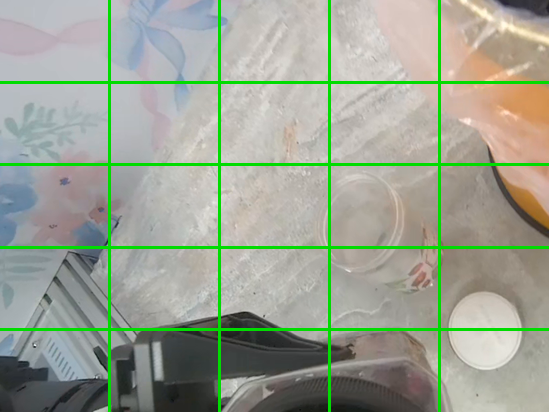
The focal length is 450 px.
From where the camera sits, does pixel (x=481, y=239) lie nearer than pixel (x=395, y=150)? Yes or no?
yes

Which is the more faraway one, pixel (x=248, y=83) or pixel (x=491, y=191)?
pixel (x=248, y=83)

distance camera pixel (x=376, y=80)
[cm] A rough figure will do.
51

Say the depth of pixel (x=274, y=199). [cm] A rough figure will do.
55

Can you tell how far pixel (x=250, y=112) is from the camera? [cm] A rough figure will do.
61

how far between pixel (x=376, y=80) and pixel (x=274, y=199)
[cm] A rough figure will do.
17

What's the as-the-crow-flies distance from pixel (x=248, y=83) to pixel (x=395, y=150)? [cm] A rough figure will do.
24

